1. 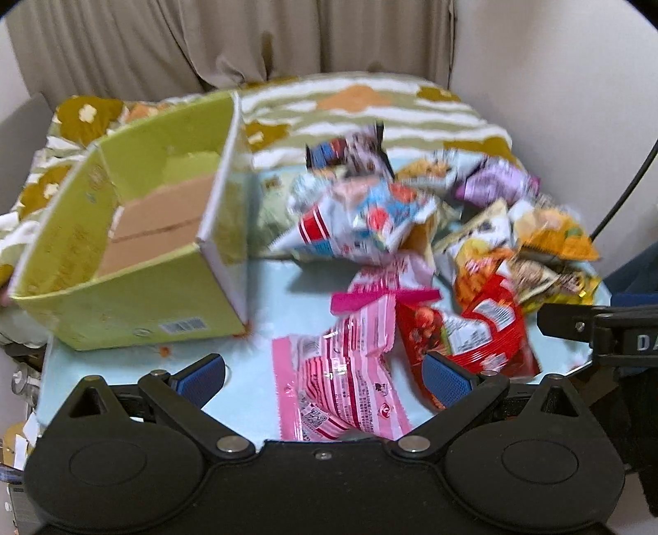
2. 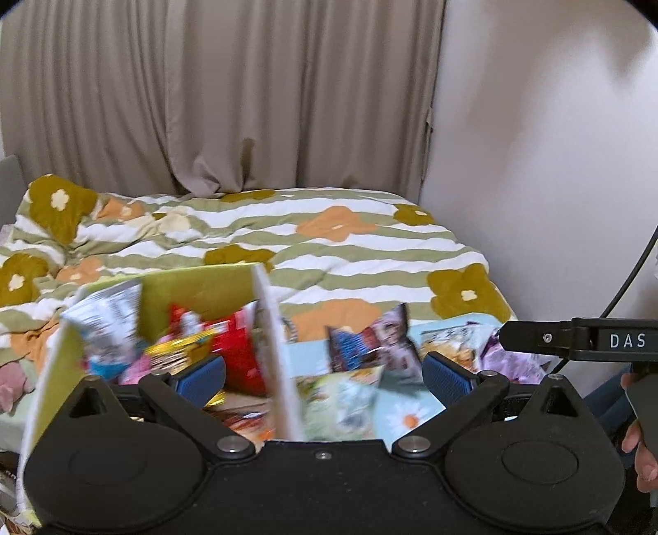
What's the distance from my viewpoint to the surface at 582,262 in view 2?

About 68.9 centimetres

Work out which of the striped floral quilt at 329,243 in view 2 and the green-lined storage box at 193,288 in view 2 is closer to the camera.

The green-lined storage box

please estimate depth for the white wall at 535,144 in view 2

About 78.0 centimetres

